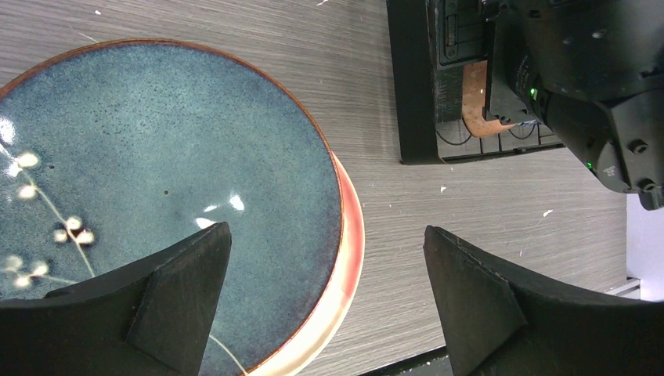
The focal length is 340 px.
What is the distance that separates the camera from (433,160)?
31.2 cm

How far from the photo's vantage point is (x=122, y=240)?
20.0cm

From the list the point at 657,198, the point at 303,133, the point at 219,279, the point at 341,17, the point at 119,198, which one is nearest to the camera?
the point at 219,279

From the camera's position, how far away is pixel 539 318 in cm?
6.6

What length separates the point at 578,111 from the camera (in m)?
0.16

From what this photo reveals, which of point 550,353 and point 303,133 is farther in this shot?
point 303,133

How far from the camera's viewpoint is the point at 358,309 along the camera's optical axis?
34.3cm

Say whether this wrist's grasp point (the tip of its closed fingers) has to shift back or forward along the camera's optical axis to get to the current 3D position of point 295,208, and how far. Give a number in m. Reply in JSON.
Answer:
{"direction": "forward", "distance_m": 0.091}

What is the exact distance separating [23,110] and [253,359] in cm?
19.0

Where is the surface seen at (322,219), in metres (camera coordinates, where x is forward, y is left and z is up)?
(0.242, 0.007, -0.022)

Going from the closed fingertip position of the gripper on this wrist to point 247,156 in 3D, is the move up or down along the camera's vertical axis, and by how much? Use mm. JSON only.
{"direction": "up", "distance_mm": 41}

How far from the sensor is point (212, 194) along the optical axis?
223 mm

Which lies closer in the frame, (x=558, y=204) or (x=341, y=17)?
(x=341, y=17)

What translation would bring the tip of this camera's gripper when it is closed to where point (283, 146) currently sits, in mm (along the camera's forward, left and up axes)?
(85, 31, 48)

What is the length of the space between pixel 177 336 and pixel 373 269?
10.77 inches

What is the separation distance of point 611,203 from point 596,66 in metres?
0.67

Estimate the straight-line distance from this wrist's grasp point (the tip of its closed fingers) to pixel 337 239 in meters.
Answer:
0.09

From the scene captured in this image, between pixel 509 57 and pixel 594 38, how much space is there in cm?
11.1

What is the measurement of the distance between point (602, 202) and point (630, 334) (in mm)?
718

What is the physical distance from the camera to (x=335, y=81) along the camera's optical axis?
32.9 centimetres

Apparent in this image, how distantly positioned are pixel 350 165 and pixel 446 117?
0.341ft

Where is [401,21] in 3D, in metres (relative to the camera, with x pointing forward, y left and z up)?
(0.316, -0.065, 0.157)

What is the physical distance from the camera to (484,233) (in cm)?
44.2

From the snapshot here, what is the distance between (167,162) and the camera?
21.1 centimetres

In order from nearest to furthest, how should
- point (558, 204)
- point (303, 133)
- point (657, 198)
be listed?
point (657, 198) < point (303, 133) < point (558, 204)

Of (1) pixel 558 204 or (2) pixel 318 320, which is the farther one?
(1) pixel 558 204

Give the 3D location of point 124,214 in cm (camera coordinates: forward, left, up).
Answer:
(20.1, 12.4, -1.5)
